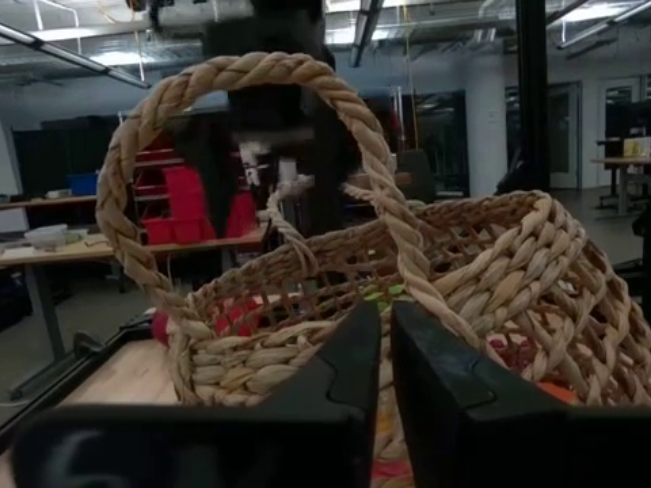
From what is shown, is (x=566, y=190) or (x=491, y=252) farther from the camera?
(x=566, y=190)

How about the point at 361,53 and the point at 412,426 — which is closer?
the point at 412,426

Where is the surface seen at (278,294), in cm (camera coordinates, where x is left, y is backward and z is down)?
(3.1, -29.8, 3.4)

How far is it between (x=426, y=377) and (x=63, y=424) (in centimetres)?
5.6

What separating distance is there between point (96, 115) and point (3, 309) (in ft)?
7.790

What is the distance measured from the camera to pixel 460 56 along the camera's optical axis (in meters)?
4.881

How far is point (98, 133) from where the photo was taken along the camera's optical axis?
195.73 inches

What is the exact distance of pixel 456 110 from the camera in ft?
15.754

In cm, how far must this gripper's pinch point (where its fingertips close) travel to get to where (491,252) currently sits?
6.4

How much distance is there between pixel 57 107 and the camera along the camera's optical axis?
5.025 metres

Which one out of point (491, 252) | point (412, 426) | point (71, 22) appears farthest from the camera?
point (71, 22)

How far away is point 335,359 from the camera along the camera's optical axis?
0.072m

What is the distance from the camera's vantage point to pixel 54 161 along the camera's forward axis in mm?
4956

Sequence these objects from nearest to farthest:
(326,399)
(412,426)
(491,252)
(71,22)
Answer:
(326,399), (412,426), (491,252), (71,22)

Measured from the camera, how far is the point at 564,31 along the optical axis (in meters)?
4.695

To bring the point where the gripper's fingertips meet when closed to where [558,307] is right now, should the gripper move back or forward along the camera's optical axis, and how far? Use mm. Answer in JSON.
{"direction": "forward", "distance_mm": 44}

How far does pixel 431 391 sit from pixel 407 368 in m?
0.015

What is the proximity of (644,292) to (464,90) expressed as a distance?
476.3cm

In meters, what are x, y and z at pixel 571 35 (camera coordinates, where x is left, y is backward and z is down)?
(-2.735, -4.700, -2.314)

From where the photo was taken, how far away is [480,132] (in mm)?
4909

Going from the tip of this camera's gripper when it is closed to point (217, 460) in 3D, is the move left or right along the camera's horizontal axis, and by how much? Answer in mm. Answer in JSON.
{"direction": "left", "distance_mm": 25}

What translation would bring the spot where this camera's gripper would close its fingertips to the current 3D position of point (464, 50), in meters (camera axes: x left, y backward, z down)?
(-1.552, -4.749, -2.198)

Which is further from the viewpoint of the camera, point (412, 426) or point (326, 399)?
point (412, 426)

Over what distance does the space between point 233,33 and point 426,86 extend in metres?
5.123

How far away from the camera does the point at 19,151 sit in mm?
4968

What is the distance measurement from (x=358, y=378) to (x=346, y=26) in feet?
16.839

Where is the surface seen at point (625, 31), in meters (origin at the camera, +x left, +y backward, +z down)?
(-3.346, -4.669, -2.366)
